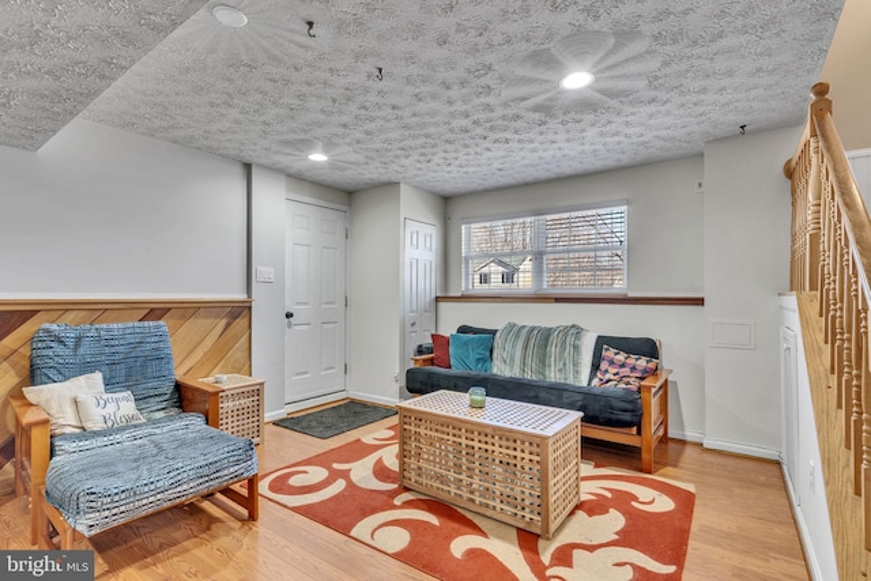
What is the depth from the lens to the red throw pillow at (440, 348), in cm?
413.3
